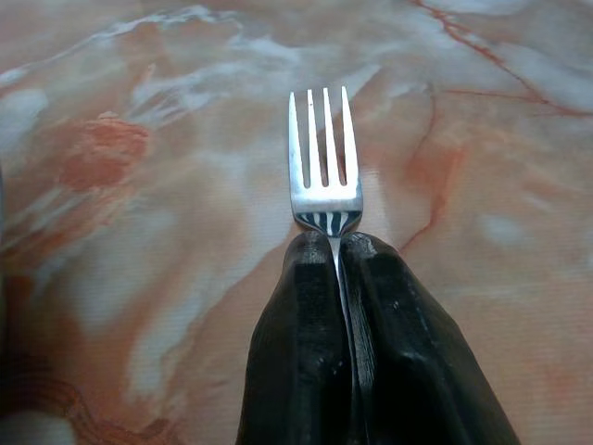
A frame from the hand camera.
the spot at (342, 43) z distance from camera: 17.9 cm
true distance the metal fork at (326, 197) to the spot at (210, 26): 13.3 cm
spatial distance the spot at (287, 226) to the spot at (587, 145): 11.1 cm
